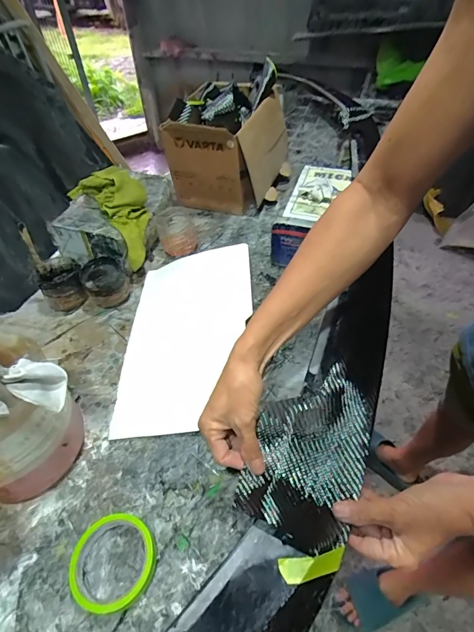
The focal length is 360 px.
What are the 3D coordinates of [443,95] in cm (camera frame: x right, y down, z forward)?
(16.1, -17.3, 28.1)

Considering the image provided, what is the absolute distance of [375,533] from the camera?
36.4 centimetres

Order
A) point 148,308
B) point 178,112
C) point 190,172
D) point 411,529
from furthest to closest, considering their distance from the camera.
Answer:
point 190,172, point 178,112, point 148,308, point 411,529

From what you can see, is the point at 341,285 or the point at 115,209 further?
the point at 115,209

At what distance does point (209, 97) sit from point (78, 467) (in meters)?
0.783

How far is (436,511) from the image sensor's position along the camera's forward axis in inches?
13.15

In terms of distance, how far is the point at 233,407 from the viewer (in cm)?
38.3

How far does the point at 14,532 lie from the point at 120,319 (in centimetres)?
36.2

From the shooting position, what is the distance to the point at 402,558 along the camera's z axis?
1.100 ft

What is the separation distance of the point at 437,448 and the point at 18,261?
1585 millimetres

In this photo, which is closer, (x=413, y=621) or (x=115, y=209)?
(x=115, y=209)

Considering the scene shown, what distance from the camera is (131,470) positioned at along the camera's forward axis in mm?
498

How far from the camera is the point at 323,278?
1.276 feet

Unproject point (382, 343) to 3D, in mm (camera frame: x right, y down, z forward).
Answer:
(201, 37, 503)

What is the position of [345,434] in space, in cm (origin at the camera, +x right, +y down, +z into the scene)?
(12.3, 13.4, 41.6)

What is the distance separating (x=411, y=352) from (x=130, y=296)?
4.131 feet

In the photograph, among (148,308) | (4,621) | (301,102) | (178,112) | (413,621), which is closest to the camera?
(4,621)

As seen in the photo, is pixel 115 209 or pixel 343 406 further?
pixel 115 209

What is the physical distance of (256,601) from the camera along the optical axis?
0.999 ft

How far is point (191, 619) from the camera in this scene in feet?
0.974

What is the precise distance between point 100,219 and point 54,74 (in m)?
1.587

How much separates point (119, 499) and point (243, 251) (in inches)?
18.44

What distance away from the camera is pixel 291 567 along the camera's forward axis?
12.51 inches
